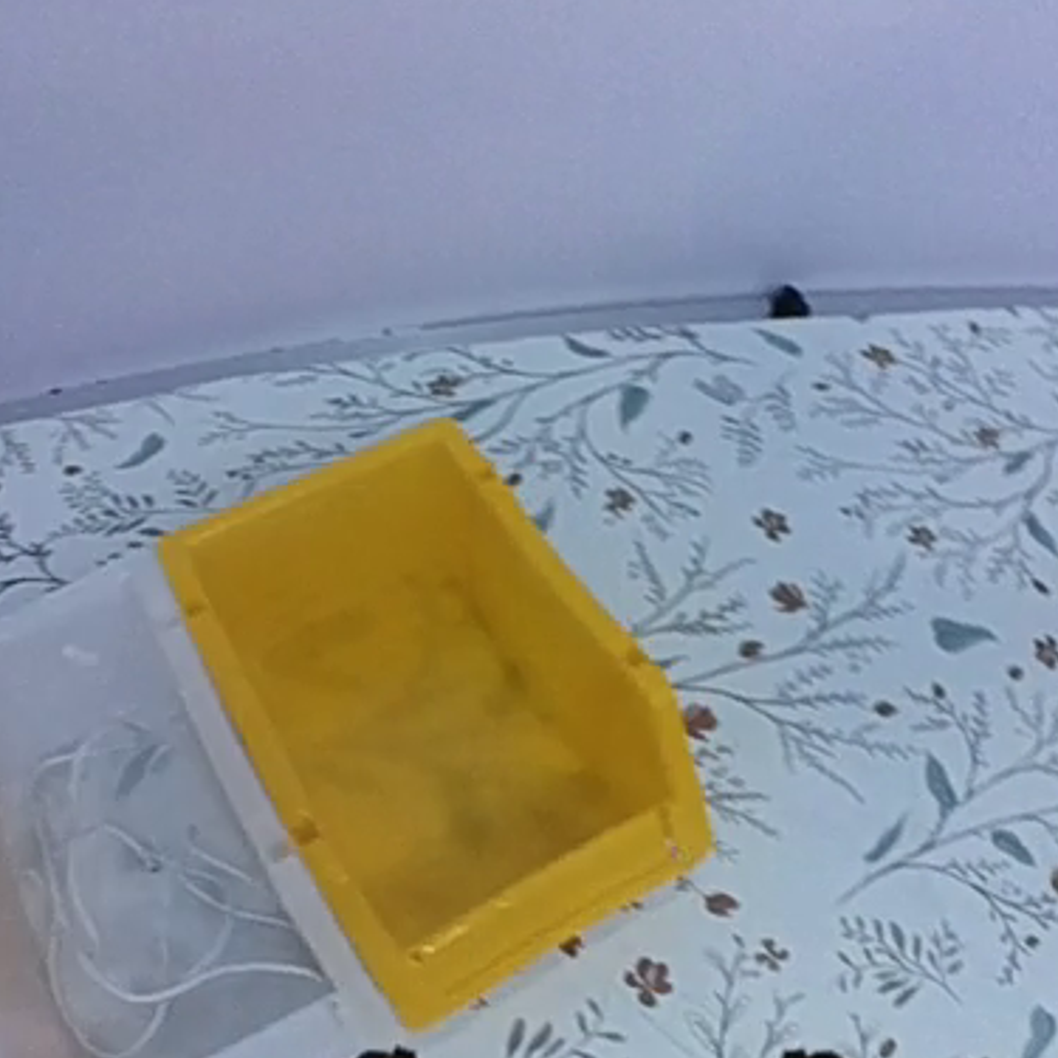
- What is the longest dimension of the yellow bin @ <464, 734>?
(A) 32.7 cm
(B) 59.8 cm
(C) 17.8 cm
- (C) 17.8 cm
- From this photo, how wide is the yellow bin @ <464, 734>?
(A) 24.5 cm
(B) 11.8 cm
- (B) 11.8 cm
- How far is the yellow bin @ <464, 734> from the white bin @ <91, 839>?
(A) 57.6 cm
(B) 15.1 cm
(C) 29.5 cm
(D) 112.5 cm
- (B) 15.1 cm
